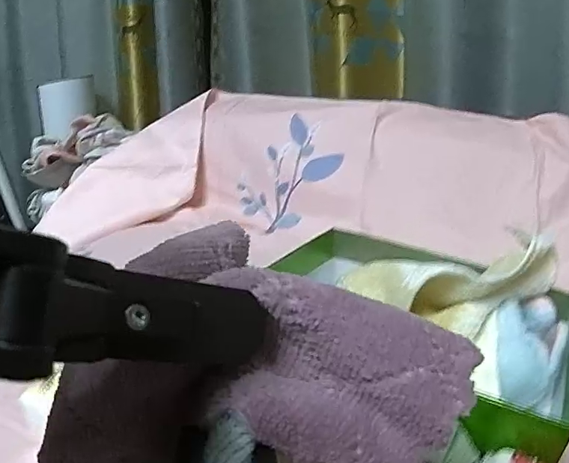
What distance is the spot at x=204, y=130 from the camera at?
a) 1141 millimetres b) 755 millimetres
b

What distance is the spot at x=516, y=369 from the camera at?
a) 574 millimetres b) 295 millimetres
b

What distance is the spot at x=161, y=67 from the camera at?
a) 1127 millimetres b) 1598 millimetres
a

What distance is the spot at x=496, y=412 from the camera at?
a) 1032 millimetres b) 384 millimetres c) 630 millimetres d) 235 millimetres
d

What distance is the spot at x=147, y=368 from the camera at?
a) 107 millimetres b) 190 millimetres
a

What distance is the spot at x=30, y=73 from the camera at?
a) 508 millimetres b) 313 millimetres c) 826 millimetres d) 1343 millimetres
d

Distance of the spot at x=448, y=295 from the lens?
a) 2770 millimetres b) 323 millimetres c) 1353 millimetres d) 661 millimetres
b

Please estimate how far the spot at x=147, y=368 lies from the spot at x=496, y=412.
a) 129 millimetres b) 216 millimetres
b

